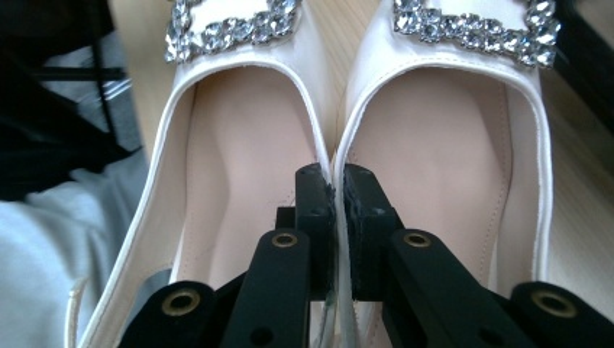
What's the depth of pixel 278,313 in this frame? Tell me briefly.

In camera coordinates, pixel 278,313 has a depth of 5.2 centimetres.

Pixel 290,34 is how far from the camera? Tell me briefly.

Pixel 290,34 appears at a camera distance of 13.9 centimetres.

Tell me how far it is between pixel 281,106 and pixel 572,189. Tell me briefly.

The direct distance between pixel 281,106 and pixel 572,189 works out to 20.4 centimetres.

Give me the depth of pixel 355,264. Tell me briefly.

The range from the camera to pixel 355,264 is 8.2 centimetres.

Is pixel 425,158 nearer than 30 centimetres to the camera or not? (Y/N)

Y

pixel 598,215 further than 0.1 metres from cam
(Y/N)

Y

